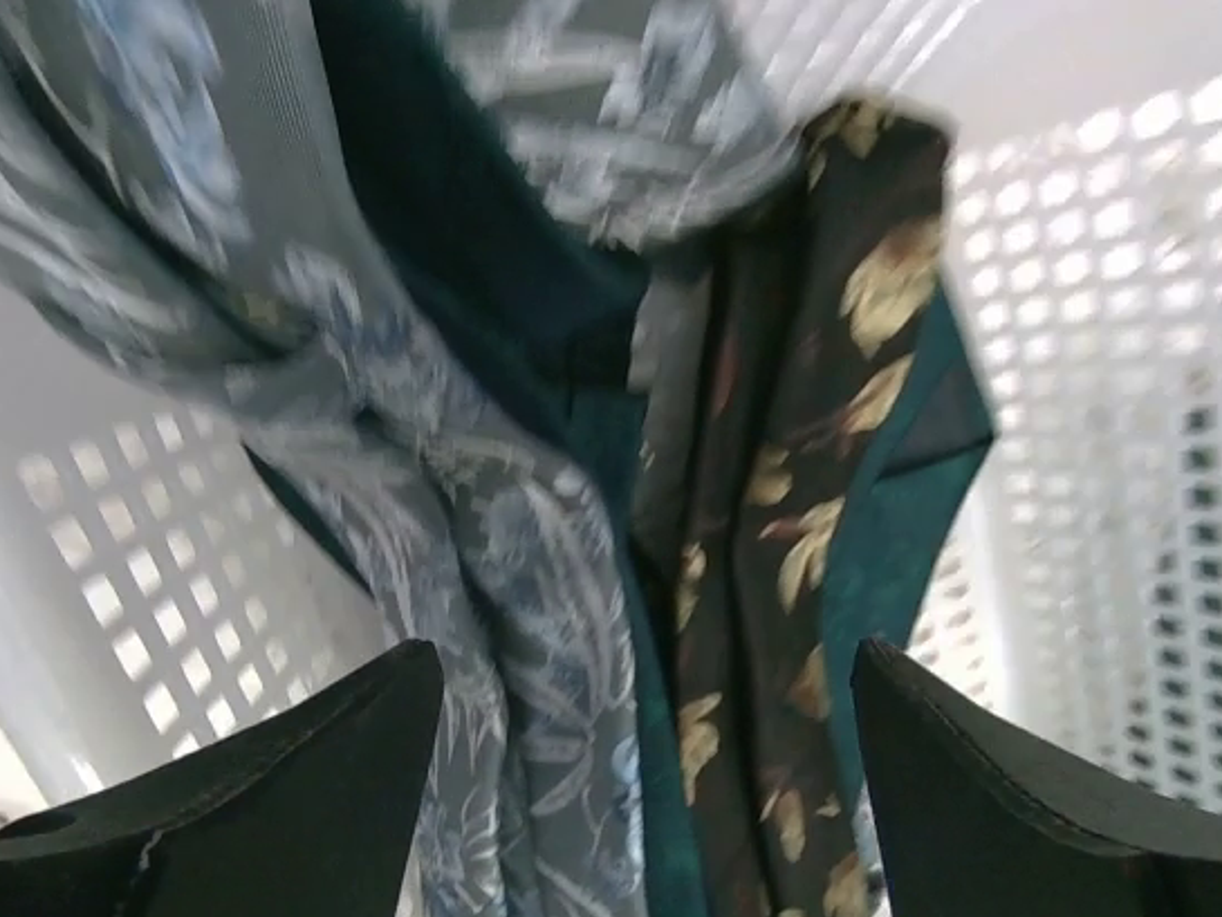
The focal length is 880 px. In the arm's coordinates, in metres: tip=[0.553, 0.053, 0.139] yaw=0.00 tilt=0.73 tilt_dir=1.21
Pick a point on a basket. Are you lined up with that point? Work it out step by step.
Basket: at (1151, 337)
Where the gripper would land if lowered straight down: (600, 606)
Gap right in the image ≈ 0.145 m
Gap up in the image ≈ 0.057 m
Image right, in the arm's axes = (cos(yaw), sin(yaw)) = (cos(0.00), sin(0.00)) = (1.000, 0.000)
Image up, in the arm's axes = (-sin(yaw), cos(yaw)) = (0.000, 1.000)
Move = gap right × image right + gap up × image up = 0.145 × (1.000, 0.000) + 0.057 × (0.000, 1.000) = (0.145, 0.057) m
Goal = tip + move = (0.553, 0.053) + (0.145, 0.057) = (0.698, 0.110) m
Length of the move = √(0.145² + 0.057²) = 0.156 m
Lined up (within 0.02 m)? 0.156 ≥ 0.02, so no
